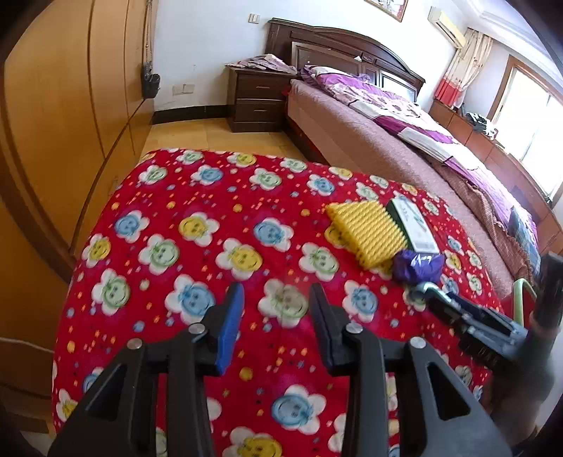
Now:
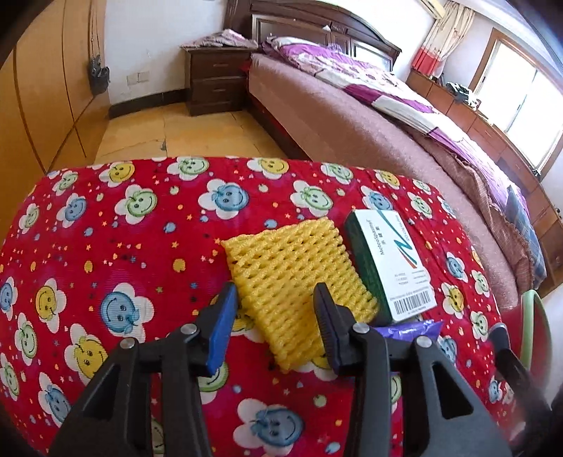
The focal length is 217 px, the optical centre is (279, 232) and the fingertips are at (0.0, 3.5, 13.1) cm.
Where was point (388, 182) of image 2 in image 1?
[410, 191]
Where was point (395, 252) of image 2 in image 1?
[414, 222]
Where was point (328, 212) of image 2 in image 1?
[376, 199]
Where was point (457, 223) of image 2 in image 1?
[457, 222]
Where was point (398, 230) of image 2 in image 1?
[416, 213]
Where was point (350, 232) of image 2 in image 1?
[390, 210]
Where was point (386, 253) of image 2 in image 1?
[409, 221]
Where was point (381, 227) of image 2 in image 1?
[406, 208]
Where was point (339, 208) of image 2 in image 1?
[382, 200]
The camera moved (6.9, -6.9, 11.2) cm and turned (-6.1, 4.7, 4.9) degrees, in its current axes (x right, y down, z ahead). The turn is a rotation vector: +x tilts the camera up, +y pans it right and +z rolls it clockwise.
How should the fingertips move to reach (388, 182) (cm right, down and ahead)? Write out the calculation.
Match in image 1: (410, 191)
Lens distortion: too large to triangulate
Depth ~ 22.6 cm
Right of the camera ~ 12.9 cm
Down from the camera ~ -5.8 cm
From the fingertips = (right, down, depth) - fingertips = (12.9, -5.8, 22.6) - (0.0, 3.5, 13.1) = (12.9, -9.3, 9.5) cm
Between the fingers? no
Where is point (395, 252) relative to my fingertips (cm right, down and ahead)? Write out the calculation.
Match in image 1: (414, 222)
Lens distortion: too large to triangulate
Depth ~ 14.1 cm
Right of the camera ~ 8.4 cm
Down from the camera ~ 1.4 cm
From the fingertips = (right, down, depth) - fingertips = (8.4, 1.4, 14.1) - (0.0, 3.5, 13.1) = (8.4, -2.1, 1.0) cm
Between the fingers? no
